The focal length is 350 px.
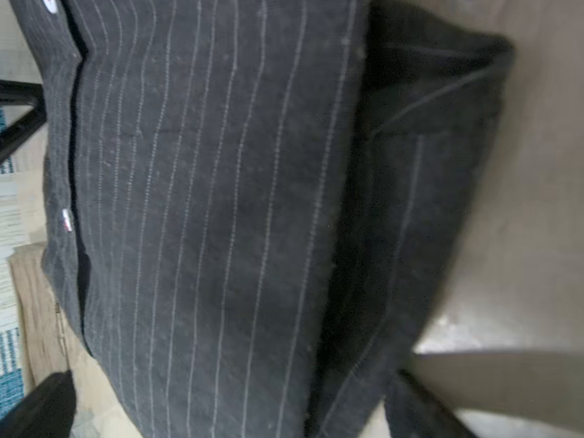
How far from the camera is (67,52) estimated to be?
0.526ft

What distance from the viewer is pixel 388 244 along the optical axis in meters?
0.091

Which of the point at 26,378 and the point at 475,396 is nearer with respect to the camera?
the point at 475,396

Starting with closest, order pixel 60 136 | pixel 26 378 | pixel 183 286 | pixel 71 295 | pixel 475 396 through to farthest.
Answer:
pixel 475 396, pixel 183 286, pixel 60 136, pixel 71 295, pixel 26 378

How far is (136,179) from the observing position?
0.130 metres

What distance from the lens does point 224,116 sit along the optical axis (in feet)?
0.318

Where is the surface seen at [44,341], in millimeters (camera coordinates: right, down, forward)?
(-289, 134, 381)

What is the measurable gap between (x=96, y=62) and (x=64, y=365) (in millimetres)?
391

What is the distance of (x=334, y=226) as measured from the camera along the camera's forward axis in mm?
86

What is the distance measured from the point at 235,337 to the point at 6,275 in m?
0.660

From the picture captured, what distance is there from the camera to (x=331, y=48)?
0.076m

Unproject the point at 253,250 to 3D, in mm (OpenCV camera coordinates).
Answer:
(-12, 8, 100)

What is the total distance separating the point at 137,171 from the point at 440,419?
11.5 cm

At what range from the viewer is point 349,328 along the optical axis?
10.2 cm

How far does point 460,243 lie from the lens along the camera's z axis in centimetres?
8.7

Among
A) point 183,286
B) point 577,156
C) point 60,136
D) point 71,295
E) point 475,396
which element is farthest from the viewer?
point 71,295

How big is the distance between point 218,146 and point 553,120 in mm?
74

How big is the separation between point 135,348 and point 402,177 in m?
0.126

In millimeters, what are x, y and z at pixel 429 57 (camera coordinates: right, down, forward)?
(27, -31, 76)

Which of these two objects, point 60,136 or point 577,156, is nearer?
point 577,156

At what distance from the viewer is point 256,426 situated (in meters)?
0.113

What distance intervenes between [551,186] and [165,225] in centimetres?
10.4

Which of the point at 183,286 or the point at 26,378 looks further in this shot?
the point at 26,378
